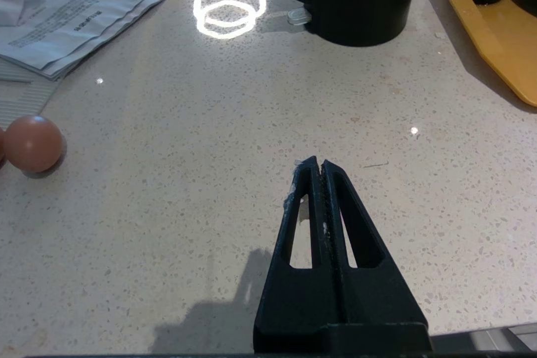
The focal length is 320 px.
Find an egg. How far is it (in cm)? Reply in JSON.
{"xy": [32, 134], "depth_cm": 29.9}
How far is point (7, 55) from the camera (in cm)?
39.9
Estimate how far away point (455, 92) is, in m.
0.359
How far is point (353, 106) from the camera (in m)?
0.350
